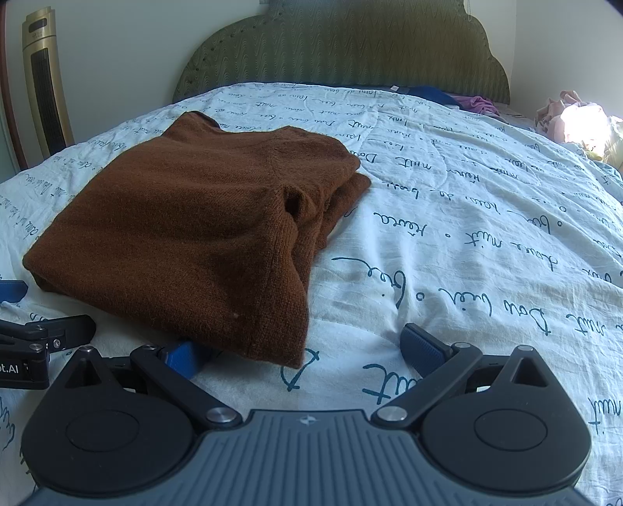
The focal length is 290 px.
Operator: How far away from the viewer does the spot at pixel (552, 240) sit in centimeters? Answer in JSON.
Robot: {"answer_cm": 19.7}
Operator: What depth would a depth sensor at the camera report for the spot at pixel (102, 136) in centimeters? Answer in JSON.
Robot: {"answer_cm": 41.2}
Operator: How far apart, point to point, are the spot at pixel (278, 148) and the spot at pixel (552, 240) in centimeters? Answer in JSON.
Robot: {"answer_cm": 26.4}
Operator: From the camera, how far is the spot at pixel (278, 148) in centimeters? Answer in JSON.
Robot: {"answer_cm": 23.3}
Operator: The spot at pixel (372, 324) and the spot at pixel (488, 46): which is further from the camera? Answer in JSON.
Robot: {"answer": "spot at pixel (488, 46)"}
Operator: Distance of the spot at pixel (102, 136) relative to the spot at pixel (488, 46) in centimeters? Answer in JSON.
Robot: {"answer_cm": 206.9}
